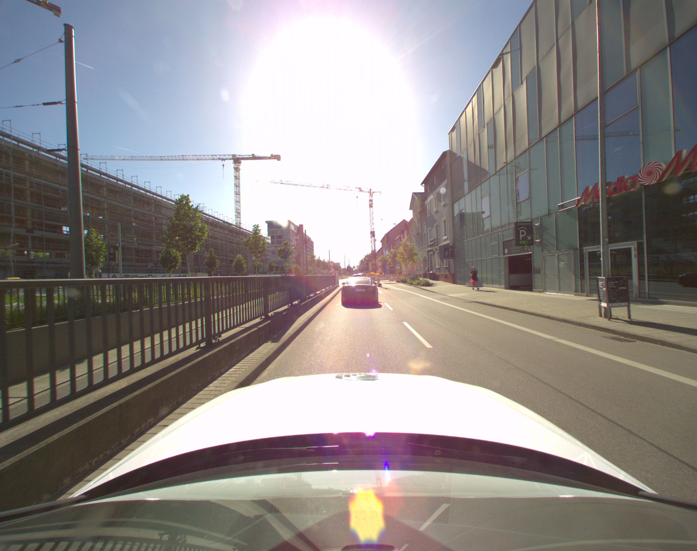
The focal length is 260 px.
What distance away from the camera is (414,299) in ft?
52.8

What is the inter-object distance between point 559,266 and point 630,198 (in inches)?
185

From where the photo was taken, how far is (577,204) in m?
12.9

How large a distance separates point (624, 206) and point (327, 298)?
16.1 metres

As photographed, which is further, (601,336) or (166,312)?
(601,336)

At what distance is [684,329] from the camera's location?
20.2 ft

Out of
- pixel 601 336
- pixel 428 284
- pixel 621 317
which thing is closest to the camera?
pixel 601 336

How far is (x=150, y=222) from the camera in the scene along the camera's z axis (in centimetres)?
5585

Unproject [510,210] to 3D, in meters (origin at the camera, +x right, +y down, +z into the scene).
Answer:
(11.43, -4.55, 19.01)

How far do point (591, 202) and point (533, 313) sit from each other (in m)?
7.34

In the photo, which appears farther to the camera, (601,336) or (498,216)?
(498,216)

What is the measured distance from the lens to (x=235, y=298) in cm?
469

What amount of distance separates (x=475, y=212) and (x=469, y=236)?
2.44m

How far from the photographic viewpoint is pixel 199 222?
45.5 ft

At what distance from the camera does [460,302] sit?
572 inches

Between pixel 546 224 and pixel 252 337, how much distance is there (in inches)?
690

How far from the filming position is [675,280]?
19.8 metres

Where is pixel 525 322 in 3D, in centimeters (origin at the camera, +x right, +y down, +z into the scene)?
(545, 151, 827)

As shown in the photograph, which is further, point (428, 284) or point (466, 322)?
point (428, 284)

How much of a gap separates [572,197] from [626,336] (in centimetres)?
1010

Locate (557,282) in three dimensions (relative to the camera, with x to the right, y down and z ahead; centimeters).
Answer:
(1154, 49, 1479)

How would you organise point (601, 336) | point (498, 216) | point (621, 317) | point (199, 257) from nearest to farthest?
point (601, 336) → point (621, 317) → point (498, 216) → point (199, 257)

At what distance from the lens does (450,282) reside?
3152 centimetres
